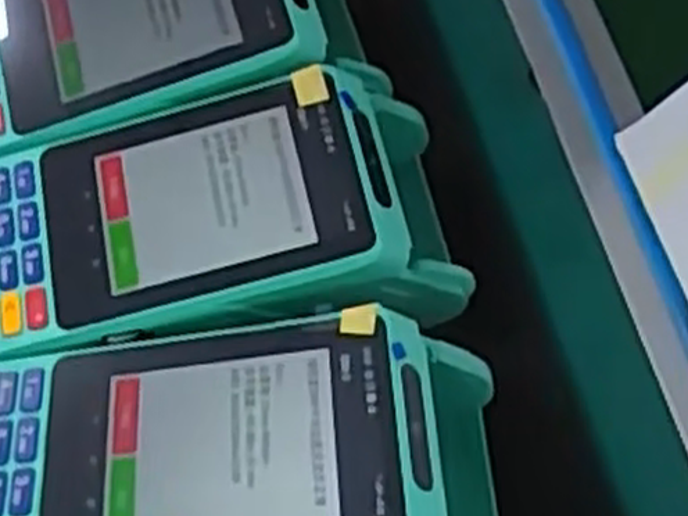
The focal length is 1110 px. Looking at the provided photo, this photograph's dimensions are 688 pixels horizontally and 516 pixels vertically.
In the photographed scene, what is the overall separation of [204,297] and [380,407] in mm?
64

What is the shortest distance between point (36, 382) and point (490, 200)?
0.572ft

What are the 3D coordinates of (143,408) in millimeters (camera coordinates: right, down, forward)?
(-58, 44, 320)

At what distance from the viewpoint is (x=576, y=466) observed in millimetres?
375

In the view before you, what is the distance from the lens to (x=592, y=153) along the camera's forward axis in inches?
17.81

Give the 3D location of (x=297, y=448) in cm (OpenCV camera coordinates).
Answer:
(-1.3, 5.2, 30.5)

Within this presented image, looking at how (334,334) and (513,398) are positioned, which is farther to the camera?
(513,398)

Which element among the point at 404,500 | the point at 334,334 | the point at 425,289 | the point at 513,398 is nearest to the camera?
the point at 404,500

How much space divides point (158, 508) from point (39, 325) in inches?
2.85

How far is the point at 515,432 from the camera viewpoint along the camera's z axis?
384 millimetres

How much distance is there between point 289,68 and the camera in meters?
0.36

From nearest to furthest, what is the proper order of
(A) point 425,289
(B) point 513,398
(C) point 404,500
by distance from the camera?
(C) point 404,500 < (A) point 425,289 < (B) point 513,398

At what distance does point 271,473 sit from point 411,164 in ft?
0.48

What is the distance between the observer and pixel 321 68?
356 millimetres

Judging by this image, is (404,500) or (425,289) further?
(425,289)

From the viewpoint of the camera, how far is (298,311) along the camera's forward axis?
32.8 cm

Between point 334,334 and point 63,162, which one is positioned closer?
point 334,334

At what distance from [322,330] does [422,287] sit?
0.04m

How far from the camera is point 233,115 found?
14.15 inches

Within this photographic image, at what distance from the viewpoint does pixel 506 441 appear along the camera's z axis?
384 mm

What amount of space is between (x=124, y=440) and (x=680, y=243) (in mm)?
216

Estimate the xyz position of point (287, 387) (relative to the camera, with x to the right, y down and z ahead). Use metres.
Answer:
(-0.016, 0.037, 0.316)

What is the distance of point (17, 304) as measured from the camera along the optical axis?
0.34 m
